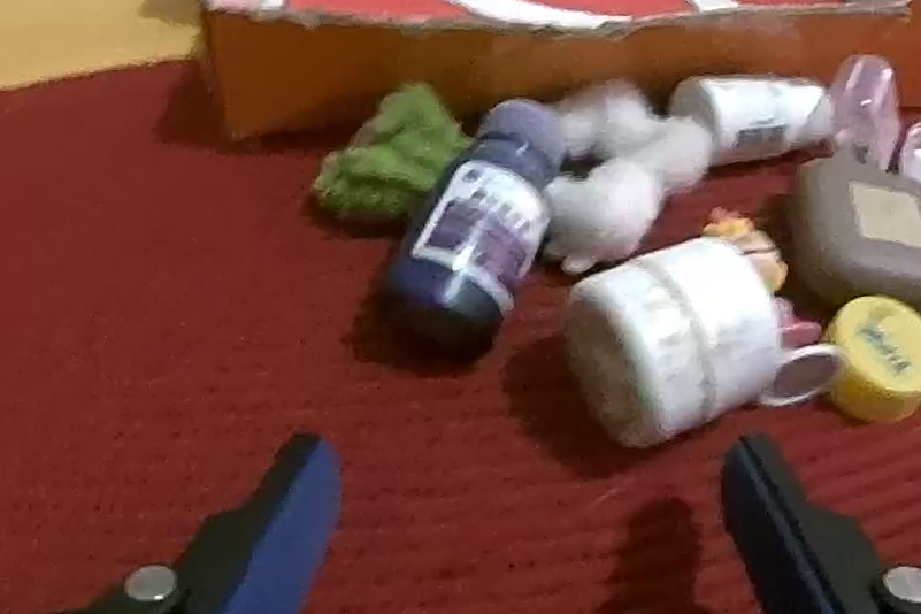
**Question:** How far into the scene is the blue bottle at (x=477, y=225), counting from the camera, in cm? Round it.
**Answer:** approx. 15 centimetres

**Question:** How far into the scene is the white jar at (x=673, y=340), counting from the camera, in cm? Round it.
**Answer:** approx. 12 centimetres

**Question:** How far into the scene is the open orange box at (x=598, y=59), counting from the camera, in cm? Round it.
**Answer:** approx. 19 centimetres

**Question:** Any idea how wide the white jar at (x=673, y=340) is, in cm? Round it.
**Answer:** approx. 4 centimetres

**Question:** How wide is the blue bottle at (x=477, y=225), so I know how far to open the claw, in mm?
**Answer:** approx. 26 millimetres

